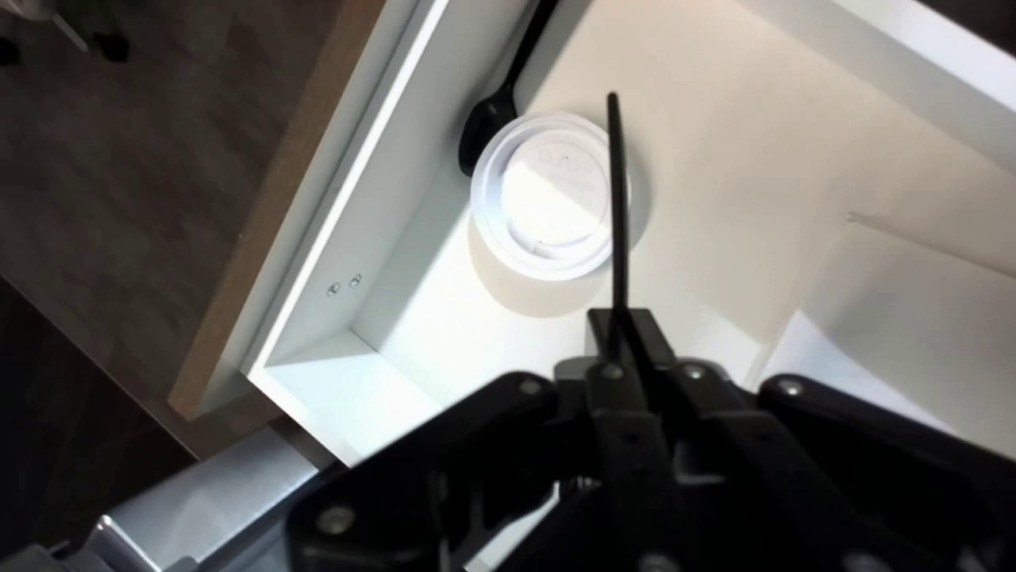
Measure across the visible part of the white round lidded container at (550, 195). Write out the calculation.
Actual size: about 9.2 cm
Edges: (534, 115), (544, 280)
Size in pixels = sqrt((544 - 534)^2 + (280 - 115)^2) = 165 px
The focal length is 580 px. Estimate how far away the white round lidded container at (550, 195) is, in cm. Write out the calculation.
Distance = focal length * actual size / size in pixels = 580 * 9.2 / 165 = 32.3 cm
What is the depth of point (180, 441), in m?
1.643
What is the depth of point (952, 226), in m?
0.270
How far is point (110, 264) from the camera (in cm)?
159.2
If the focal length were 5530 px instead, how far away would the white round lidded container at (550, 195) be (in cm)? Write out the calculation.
Distance = focal length * actual size / size in pixels = 5530 * 9.2 / 165 = 308.3 cm
